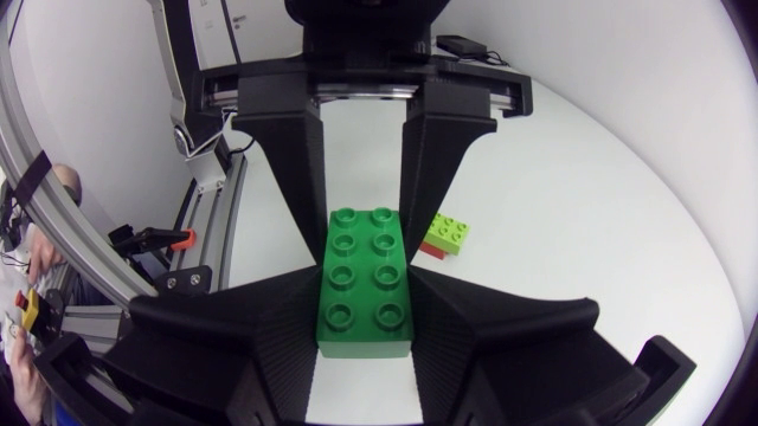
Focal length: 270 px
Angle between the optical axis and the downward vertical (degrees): 43 degrees
